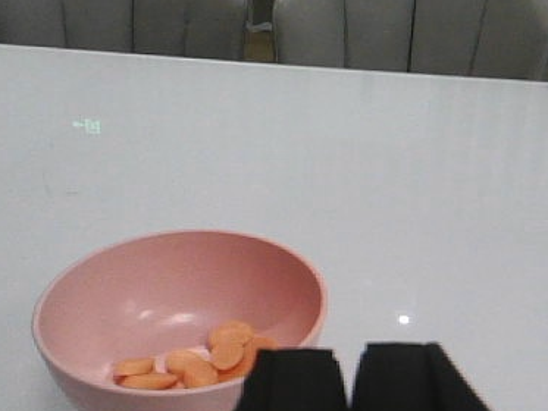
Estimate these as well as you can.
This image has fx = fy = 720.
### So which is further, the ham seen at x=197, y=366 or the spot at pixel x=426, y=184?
The spot at pixel x=426, y=184 is further.

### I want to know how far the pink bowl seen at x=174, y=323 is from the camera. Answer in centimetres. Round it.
The camera is 41 cm from the pink bowl seen at x=174, y=323.

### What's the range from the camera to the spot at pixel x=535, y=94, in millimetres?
Looks like 824 mm.

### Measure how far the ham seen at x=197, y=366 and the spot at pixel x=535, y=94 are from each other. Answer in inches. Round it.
Looks like 24 in.

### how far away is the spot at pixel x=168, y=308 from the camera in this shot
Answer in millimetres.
It's about 409 mm away.

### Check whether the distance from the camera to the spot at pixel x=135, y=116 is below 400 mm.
no

